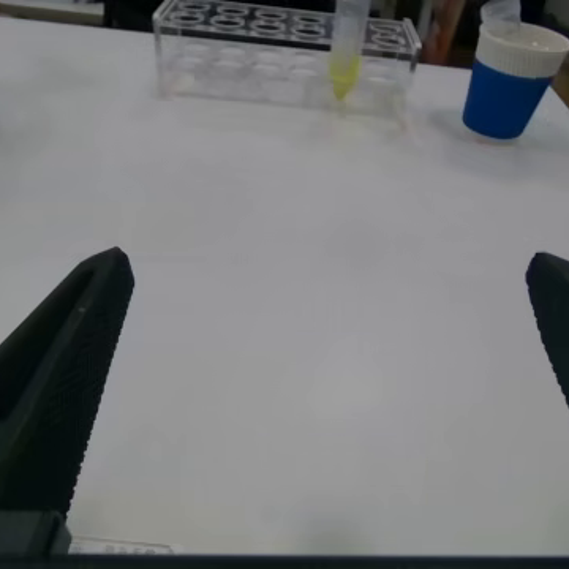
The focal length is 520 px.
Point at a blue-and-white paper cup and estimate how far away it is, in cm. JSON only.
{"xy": [522, 52], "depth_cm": 42.1}
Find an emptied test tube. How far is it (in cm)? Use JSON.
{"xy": [353, 24], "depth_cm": 44.6}
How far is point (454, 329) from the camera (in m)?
0.31
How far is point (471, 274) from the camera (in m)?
0.35
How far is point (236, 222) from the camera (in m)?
0.36
